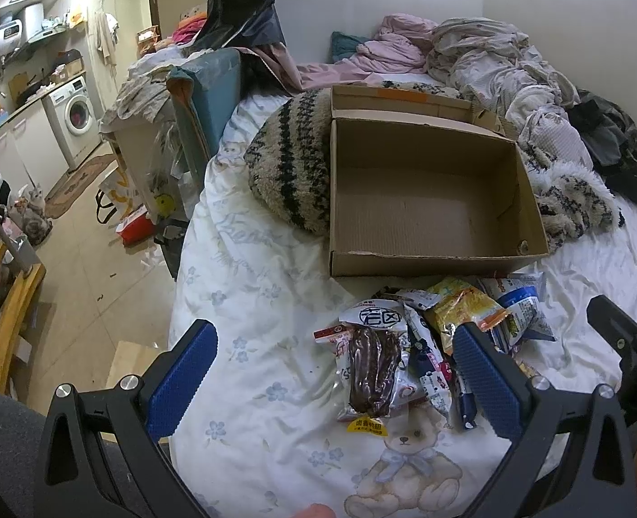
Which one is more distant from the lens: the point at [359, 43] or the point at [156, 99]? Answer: point at [359, 43]
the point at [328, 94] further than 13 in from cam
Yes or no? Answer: Yes
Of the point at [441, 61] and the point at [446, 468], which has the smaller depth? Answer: point at [446, 468]
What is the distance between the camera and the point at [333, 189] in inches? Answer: 11.4
